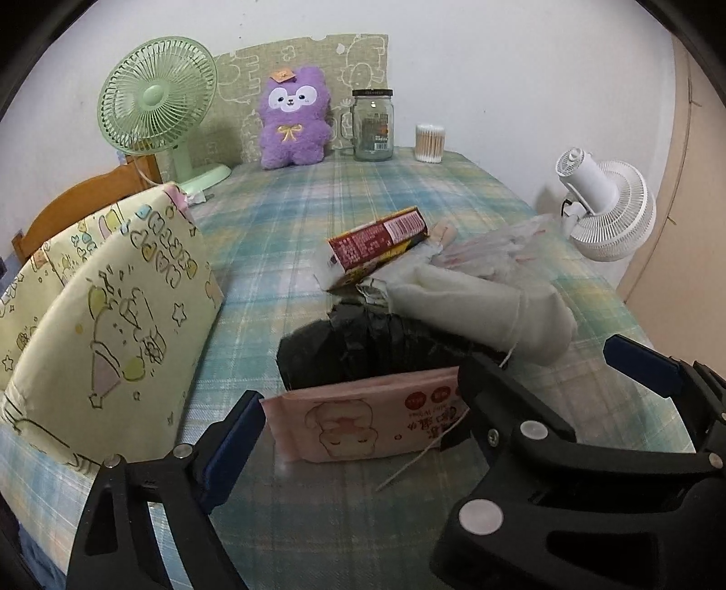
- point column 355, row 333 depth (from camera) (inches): 4.2
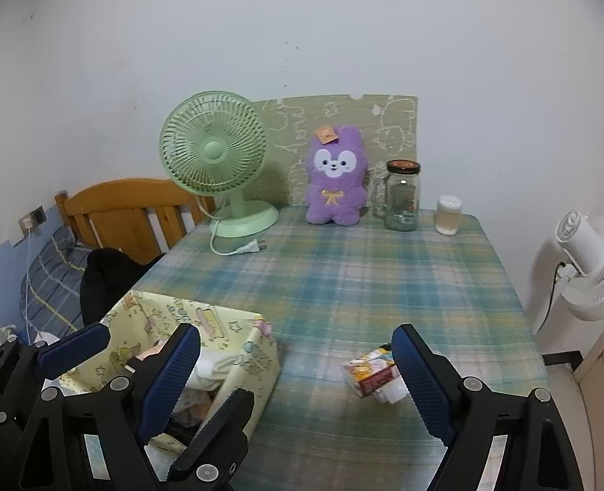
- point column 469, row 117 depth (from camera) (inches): 19.6
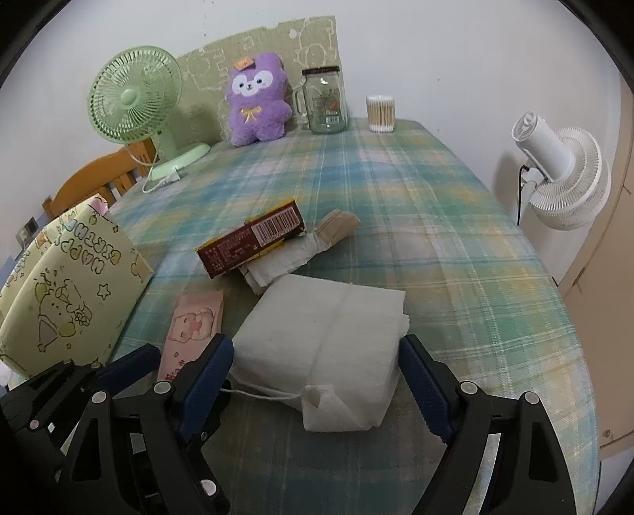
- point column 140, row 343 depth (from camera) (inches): 5.9
